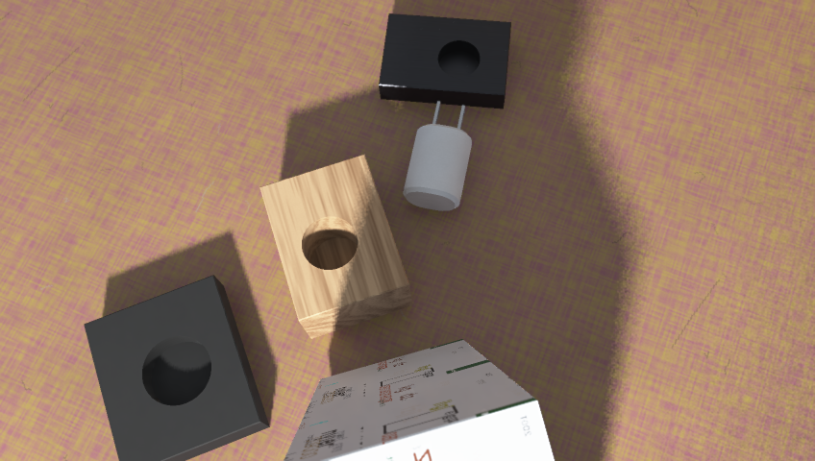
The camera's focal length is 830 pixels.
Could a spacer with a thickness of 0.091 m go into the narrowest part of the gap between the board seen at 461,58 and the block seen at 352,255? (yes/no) No.
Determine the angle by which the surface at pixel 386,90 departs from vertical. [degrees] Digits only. 1
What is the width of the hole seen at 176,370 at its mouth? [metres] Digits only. 0.032
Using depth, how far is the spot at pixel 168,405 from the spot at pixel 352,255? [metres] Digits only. 0.109
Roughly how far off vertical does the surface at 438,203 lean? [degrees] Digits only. 0
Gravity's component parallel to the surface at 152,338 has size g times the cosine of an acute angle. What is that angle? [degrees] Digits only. 90
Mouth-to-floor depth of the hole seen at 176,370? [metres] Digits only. 0.013
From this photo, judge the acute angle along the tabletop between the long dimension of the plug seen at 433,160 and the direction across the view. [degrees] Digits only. 78
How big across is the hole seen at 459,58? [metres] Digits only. 0.022
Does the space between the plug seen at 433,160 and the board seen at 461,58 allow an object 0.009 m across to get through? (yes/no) No.
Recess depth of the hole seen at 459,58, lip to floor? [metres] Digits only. 0.010
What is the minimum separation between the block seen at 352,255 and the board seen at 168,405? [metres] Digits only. 0.031
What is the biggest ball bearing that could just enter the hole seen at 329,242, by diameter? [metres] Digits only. 0.026
